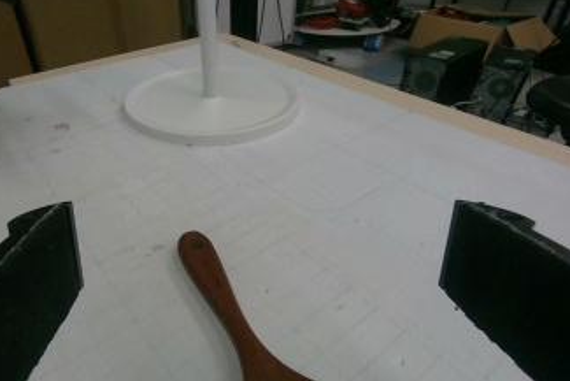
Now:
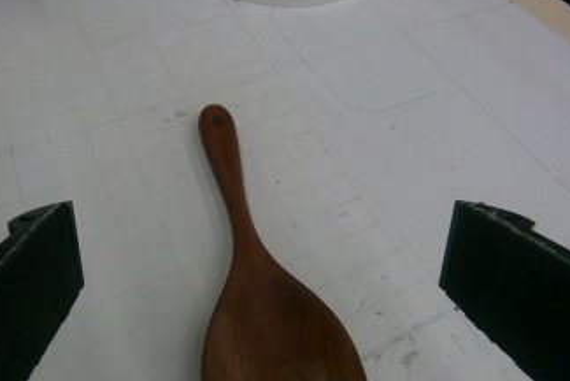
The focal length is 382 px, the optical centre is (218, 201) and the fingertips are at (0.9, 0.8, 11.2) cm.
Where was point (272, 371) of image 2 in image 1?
out of view
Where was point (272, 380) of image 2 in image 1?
out of view
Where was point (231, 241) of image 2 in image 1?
[237, 358]
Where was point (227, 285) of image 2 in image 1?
out of view
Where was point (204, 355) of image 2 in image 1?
out of view
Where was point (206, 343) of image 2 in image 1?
out of view
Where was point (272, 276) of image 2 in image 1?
out of view
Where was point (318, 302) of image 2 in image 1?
out of view
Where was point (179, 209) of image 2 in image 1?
[176, 339]
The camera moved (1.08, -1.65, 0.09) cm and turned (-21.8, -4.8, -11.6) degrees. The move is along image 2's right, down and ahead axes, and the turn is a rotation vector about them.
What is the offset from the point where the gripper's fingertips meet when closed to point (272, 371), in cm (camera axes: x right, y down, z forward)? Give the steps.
Same point in image 1: out of view, so can't triangulate
Estimated depth ≈ 17.1 cm
Right of the camera = (x - centre x) * depth / focal length = (272 - 218) * 17.1 / 382 = 2.4 cm
Down from the camera = (y - centre y) * depth / focal length = (371 - 201) * 17.1 / 382 = 7.6 cm
Offset = (right, down, depth) - fingertips = (2.4, 7.6, 17.1) - (0.9, 0.8, 11.2) = (1.5, 6.8, 5.9) cm
Between the fingers? no
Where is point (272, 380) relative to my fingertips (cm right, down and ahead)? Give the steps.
Same point in image 1: out of view, so can't triangulate
Estimated depth ≈ 16.8 cm
Right of the camera = (x - centre x) * depth / focal length = (272 - 218) * 16.8 / 382 = 2.4 cm
Down from the camera = (y - centre y) * depth / focal length = (380 - 201) * 16.8 / 382 = 7.9 cm
Offset = (right, down, depth) - fingertips = (2.4, 7.9, 16.8) - (0.9, 0.8, 11.2) = (1.5, 7.1, 5.6) cm
Between the fingers? no
